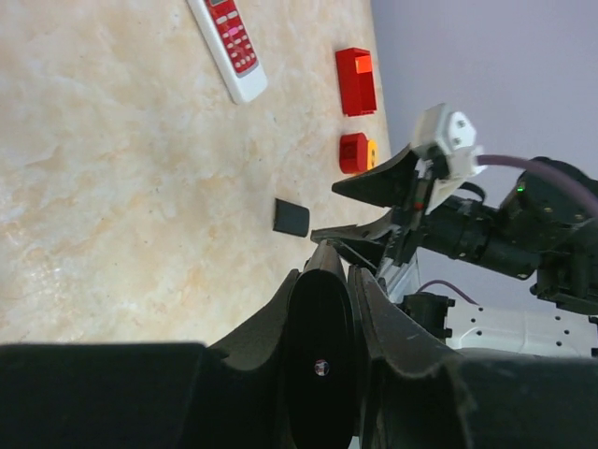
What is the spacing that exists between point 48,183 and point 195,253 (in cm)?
14.0

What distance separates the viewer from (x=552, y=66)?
67.3 cm

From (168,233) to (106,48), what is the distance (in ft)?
0.50

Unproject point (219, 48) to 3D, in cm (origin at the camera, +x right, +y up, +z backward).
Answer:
(-7.7, 17.2, -40.0)

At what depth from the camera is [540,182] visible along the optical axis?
28.6cm

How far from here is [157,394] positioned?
1.49 inches

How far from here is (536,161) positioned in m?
0.29

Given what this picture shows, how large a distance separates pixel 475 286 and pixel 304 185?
1.782ft

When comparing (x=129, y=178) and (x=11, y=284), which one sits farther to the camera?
(x=129, y=178)

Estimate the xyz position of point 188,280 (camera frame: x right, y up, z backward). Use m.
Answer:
(-0.102, -0.052, -0.383)

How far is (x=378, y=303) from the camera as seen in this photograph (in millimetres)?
109

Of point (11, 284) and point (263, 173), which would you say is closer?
point (11, 284)

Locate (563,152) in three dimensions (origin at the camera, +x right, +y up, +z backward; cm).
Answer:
(48.9, 13.2, -70.3)

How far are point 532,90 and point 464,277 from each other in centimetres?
41.1

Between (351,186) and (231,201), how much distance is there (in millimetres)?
130

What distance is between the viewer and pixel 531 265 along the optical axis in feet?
1.12

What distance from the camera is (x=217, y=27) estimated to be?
0.39 metres

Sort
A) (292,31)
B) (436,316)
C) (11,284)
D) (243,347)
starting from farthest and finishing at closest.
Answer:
1. (436,316)
2. (292,31)
3. (11,284)
4. (243,347)

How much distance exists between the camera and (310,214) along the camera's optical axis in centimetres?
56.0

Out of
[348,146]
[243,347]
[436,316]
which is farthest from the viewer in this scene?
[348,146]

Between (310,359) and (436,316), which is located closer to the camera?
(310,359)

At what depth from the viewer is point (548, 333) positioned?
517 millimetres

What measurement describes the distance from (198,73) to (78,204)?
0.564ft
